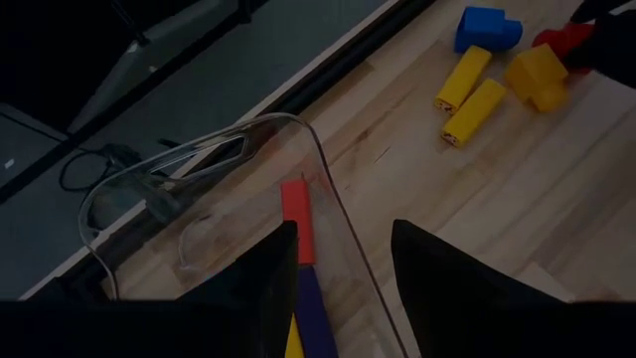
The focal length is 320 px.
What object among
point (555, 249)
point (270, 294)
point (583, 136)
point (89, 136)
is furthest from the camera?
point (89, 136)

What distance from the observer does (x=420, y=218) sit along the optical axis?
29.5 cm

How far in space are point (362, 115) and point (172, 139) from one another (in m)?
1.208

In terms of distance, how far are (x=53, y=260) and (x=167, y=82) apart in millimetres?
852

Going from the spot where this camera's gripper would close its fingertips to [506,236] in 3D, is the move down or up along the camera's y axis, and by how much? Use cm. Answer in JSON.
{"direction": "down", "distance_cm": 2.9}

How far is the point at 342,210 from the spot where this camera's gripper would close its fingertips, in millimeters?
193

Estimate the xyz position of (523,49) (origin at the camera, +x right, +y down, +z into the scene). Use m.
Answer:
(0.216, -0.141, 0.340)

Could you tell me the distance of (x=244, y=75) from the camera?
4.599 feet

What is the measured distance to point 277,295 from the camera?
0.074 metres

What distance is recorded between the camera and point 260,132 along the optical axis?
330mm

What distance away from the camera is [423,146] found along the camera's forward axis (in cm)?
31.6

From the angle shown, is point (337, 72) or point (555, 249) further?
point (337, 72)

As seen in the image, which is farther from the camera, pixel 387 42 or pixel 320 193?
pixel 387 42

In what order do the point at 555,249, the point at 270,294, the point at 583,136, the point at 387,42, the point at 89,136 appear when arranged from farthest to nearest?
1. the point at 89,136
2. the point at 387,42
3. the point at 583,136
4. the point at 555,249
5. the point at 270,294

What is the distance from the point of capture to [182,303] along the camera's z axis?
1.41 inches

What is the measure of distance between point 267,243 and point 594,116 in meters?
0.366

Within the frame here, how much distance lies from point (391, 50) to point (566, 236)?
0.817 ft

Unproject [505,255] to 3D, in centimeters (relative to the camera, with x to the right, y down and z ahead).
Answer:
(16.1, 6.4, 27.8)

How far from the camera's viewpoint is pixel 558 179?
29.3 centimetres

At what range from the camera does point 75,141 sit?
136.4 cm

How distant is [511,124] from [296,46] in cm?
126.8

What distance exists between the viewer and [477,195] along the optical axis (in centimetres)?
29.6

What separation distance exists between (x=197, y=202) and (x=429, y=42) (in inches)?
11.88

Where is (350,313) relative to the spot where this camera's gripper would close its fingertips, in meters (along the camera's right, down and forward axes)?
(0.016, 0.094, 0.165)

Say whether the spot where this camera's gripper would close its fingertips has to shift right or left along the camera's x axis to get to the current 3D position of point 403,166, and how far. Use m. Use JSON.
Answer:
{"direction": "right", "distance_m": 0.071}

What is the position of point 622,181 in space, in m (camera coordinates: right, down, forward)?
(0.273, 0.000, 0.287)
